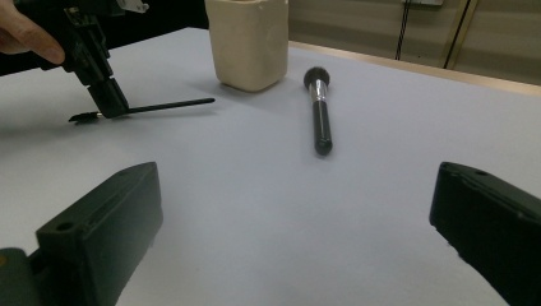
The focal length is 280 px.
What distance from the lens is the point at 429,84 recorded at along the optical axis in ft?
1.207

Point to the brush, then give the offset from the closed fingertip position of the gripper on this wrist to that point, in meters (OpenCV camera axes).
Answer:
[320, 115], offset (0.043, -0.044, 0.170)

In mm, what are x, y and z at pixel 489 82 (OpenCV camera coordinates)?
(331, -106, 415)

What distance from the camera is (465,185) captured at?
76 millimetres

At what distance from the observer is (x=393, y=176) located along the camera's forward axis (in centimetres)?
23.0

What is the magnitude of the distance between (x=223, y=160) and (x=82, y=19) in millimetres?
197

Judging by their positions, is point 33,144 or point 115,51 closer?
point 33,144

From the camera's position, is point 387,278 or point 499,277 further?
point 387,278

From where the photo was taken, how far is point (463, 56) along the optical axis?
125.5 centimetres

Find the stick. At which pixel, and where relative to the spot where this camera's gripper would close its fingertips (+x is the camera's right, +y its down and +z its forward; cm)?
(169, 106), offset (-12.7, -6.1, 21.2)

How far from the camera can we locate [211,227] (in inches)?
7.69

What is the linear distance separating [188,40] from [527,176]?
22.96 inches

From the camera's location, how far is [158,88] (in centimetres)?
38.9

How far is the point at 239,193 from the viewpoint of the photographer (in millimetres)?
221

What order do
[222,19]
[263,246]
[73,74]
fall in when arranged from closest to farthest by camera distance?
[263,246] < [222,19] < [73,74]

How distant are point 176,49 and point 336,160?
1.404ft

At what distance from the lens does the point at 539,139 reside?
0.859 feet

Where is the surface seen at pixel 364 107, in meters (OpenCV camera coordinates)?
(0.111, -0.053, 0.325)

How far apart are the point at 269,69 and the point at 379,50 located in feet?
4.233
